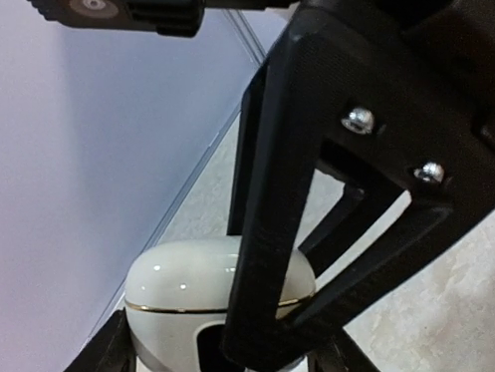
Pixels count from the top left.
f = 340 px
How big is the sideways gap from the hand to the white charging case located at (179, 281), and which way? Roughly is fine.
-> left by 10 millimeters
